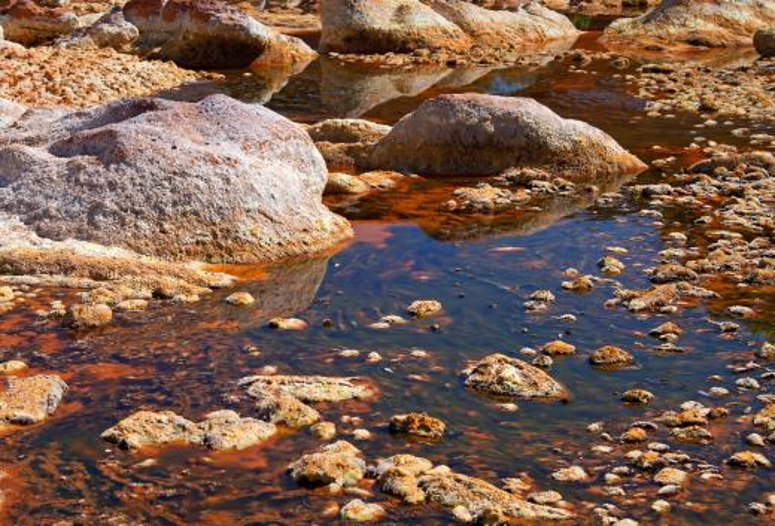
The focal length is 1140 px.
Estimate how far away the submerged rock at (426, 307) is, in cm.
945.3
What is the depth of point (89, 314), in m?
8.81
